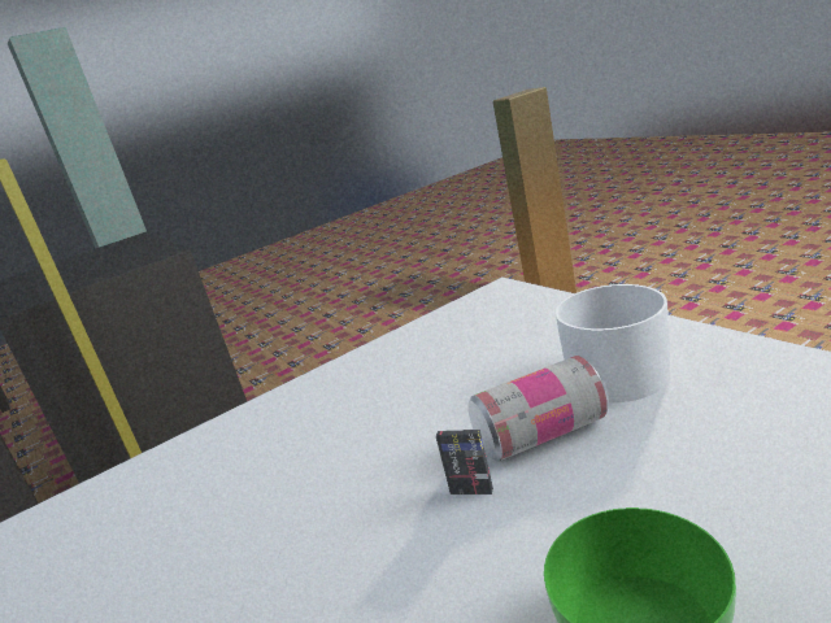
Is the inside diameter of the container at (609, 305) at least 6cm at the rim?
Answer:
Yep
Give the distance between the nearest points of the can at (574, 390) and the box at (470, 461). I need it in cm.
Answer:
2
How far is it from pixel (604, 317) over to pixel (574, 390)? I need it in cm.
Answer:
16
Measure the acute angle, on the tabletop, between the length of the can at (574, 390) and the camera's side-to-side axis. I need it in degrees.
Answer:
19
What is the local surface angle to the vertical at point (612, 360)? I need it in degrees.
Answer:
2
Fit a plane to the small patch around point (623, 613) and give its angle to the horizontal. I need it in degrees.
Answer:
0
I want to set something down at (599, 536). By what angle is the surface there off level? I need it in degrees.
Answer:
81
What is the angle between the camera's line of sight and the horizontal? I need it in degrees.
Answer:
22
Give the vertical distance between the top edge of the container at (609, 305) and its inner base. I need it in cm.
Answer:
8
